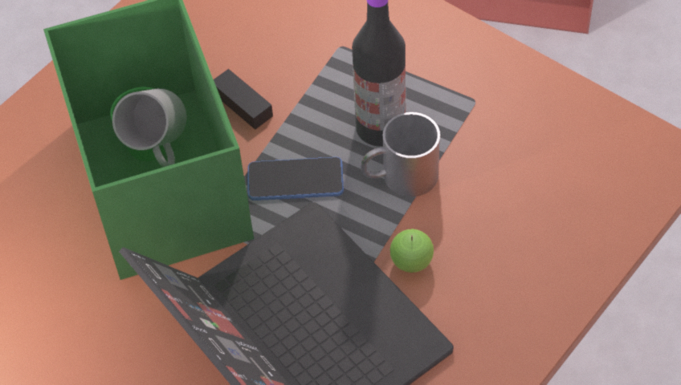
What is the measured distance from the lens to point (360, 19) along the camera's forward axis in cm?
230.1

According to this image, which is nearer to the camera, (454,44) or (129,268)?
(129,268)

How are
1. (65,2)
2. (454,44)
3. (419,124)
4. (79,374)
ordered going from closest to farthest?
1. (79,374)
2. (419,124)
3. (454,44)
4. (65,2)

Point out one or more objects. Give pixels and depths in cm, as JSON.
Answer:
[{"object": "laptop", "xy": [299, 310], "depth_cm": 197.9}, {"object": "mug", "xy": [408, 142], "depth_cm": 211.8}]

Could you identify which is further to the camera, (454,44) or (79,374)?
(454,44)

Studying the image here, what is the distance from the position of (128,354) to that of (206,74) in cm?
40.0

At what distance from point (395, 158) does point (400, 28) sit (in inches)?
13.15

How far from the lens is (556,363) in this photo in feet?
6.34

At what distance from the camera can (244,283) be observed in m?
2.01

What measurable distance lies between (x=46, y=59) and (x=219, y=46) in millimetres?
1179

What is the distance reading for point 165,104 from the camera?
6.494 feet

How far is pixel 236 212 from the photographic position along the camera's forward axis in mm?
1998

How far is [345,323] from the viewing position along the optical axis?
1.97m

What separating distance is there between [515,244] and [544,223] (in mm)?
56

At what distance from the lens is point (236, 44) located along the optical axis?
2.28 metres

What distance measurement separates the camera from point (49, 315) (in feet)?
6.58

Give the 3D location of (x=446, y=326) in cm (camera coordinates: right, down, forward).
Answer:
(14.7, 18.5, 197.3)

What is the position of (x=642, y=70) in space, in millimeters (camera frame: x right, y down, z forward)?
(687, -277, 3259)
